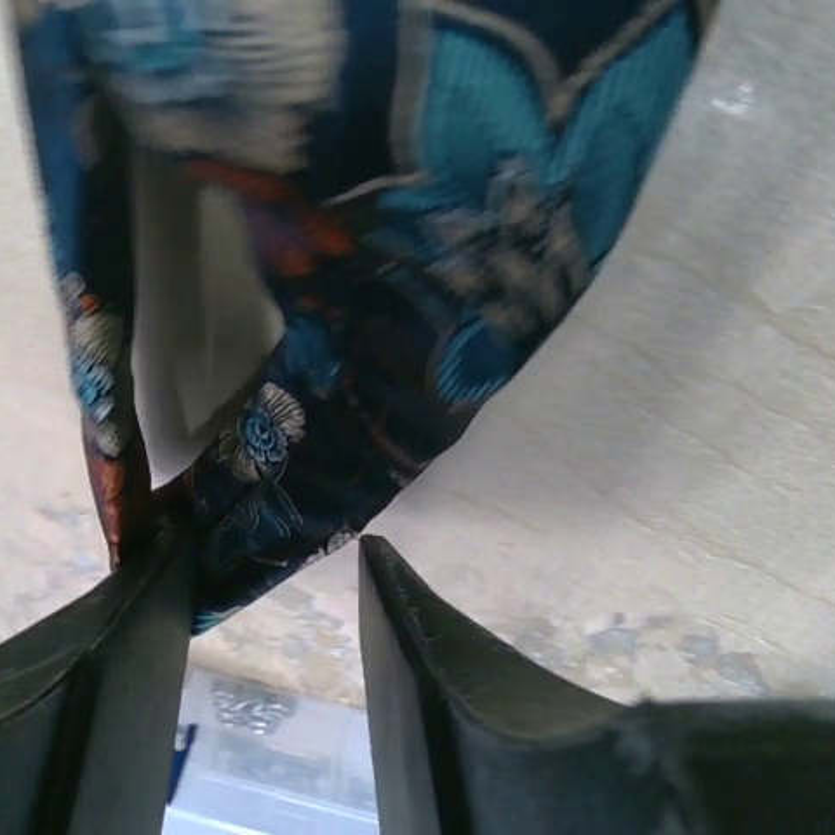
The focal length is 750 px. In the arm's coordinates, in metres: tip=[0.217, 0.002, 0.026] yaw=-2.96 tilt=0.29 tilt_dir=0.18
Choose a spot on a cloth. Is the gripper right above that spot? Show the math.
Cloth: pixel (428, 134)
Where the gripper would land: (275, 544)
Offset right in the image ≈ 0.019 m
Offset up in the image ≈ 0.088 m
Image right, in the arm's axes = (cos(yaw), sin(yaw)) = (cos(-2.96), sin(-2.96)) = (-0.984, -0.181)
Image up, in the arm's axes = (-sin(yaw), cos(yaw)) = (0.181, -0.984)
Move = offset right × image right + offset up × image up = 0.019 × (-0.984, -0.181) + 0.088 × (0.181, -0.984) = (-0.003, -0.090) m
New position = tip + move = (0.217, 0.002) + (-0.003, -0.090) = (0.214, -0.088) m
Distance to move = √((-0.003)² + (-0.090)²) = 0.090 m
Lined up (within 0.02 m)? 0.090 ≥ 0.02, so no
